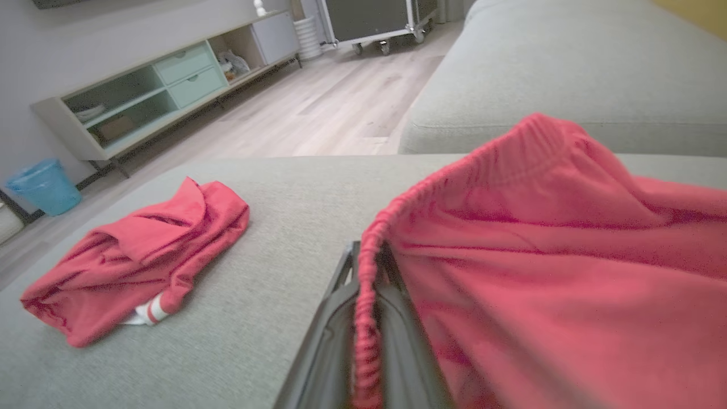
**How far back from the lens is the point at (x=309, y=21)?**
The depth is 104 inches.

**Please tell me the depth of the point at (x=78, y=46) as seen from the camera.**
It's 60 inches away.

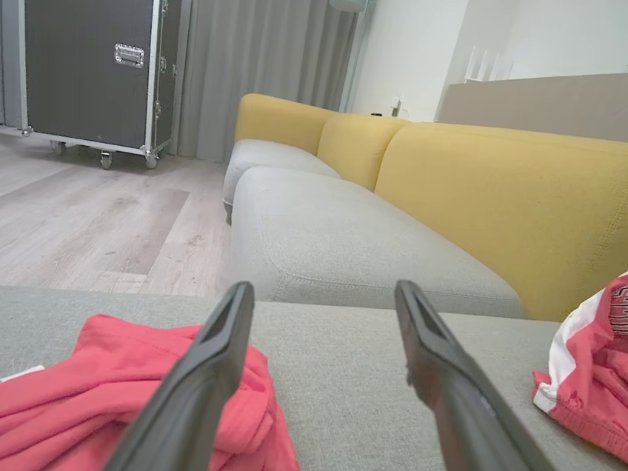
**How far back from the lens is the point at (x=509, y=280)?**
The depth is 32 inches.

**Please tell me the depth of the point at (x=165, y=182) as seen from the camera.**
It's 90 inches away.

